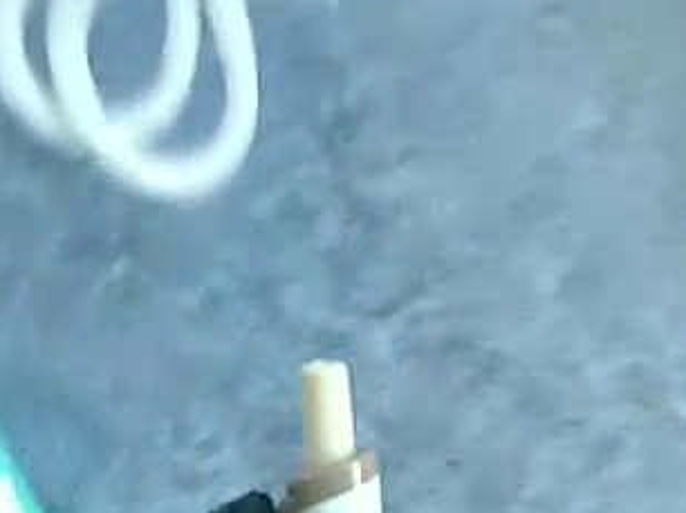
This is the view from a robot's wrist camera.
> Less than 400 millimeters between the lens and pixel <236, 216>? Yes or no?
yes
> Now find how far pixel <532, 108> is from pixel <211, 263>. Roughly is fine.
~76 millimeters
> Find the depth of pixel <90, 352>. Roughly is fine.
~196 millimeters
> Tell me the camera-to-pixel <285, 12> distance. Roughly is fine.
~213 millimeters
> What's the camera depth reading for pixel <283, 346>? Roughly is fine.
~202 millimeters
